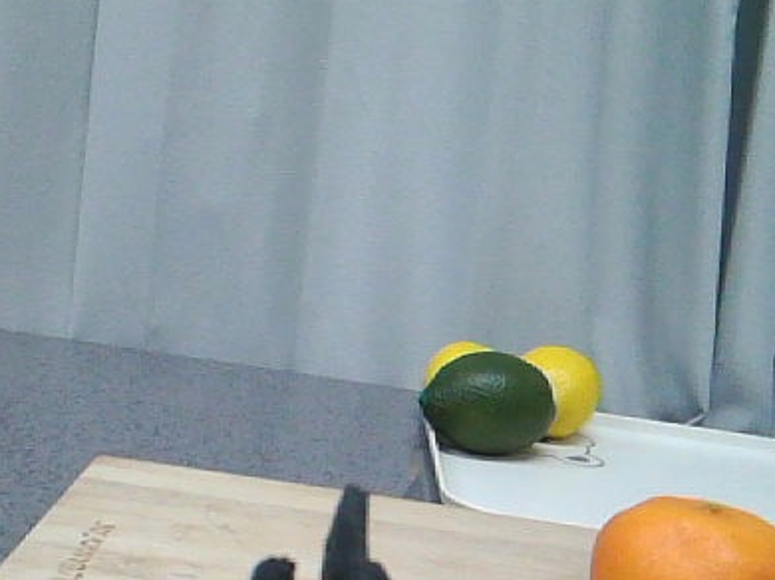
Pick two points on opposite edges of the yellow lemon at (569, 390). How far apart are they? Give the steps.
True span ≈ 6.0 cm
Opposite edges: (554, 345), (581, 426)
Span in the image = √((581 − 554)² + (426 − 345)²) = 85 px
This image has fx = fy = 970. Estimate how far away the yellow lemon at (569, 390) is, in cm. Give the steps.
Depth = focal length × true span / span in the image = 970 × 6.0 / 85 = 68.5 cm
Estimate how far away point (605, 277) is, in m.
0.784
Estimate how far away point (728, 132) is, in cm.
74.1
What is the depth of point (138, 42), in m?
0.740
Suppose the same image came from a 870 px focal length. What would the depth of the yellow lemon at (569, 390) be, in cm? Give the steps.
Depth = focal length × true span / span in the image = 870 × 6.0 / 85 = 61.4 cm
